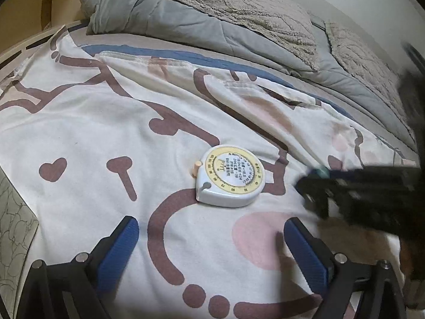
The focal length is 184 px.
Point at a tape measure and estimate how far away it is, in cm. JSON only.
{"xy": [230, 180], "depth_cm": 12.9}
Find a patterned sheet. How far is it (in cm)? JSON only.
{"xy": [91, 130], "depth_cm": 13.6}
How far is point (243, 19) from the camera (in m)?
0.399
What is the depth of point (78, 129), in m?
0.133
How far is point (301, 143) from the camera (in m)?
0.185
